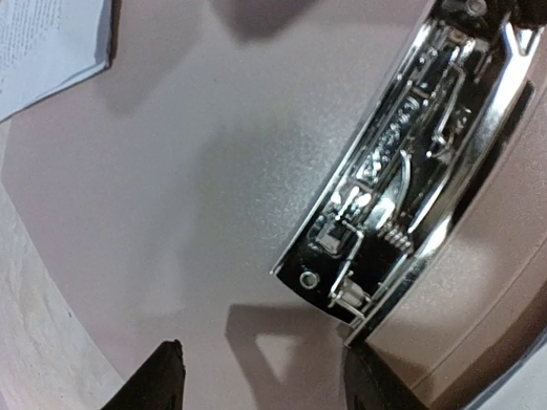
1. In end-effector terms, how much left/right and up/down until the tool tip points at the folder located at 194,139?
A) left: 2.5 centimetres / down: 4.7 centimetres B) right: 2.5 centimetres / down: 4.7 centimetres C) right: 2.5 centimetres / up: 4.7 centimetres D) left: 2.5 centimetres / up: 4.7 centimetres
D
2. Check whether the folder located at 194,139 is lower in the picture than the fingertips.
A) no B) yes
A
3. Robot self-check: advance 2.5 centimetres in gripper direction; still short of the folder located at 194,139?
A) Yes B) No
A
